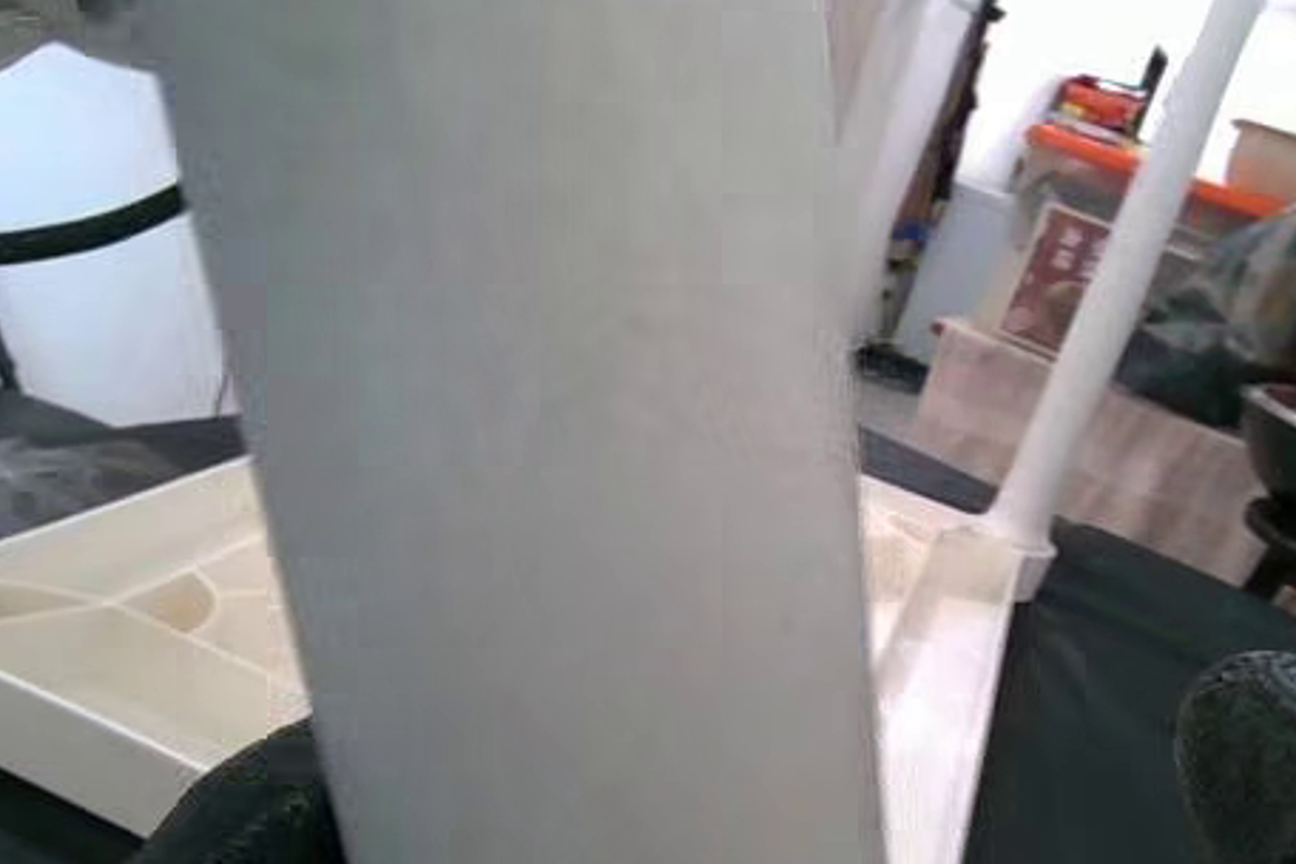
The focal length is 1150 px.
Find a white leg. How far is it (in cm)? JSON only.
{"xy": [510, 160], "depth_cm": 6.0}
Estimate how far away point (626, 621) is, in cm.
6.6
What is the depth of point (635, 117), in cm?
6.1
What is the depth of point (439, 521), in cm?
6.4
